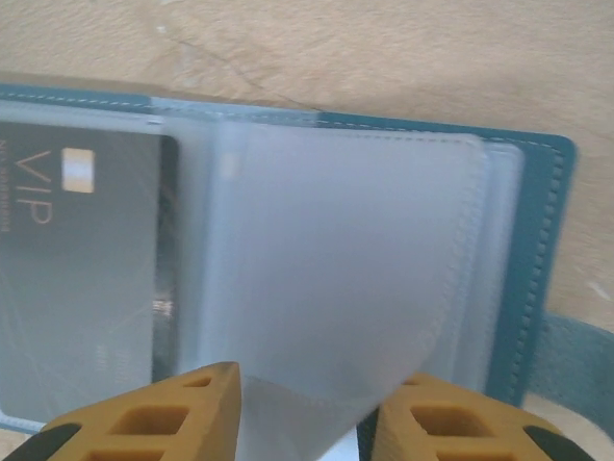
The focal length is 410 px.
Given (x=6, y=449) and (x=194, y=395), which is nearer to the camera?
(x=194, y=395)

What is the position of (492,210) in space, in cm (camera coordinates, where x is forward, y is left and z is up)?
(9.7, -4.4, 0.5)

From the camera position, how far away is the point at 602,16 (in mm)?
91

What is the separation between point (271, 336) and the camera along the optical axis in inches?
3.85

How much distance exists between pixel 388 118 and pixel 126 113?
65mm

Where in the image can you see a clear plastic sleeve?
(332,276)

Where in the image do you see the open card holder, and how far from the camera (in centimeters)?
(538,255), 9.8 centimeters

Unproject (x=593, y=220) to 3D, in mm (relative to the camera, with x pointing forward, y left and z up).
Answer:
(97, -68, 2)

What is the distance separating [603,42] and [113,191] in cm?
12.0

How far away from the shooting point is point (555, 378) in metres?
0.10

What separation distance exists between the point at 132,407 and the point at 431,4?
10.5 cm

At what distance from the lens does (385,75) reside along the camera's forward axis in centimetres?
9.9

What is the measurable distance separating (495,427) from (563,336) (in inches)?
1.81

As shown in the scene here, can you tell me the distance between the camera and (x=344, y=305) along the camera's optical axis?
0.302 feet

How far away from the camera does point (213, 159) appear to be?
0.332ft

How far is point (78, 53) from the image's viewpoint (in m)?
0.11

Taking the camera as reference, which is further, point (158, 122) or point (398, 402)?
point (158, 122)

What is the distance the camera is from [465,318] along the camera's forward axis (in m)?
0.10

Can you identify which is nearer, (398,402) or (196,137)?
(398,402)
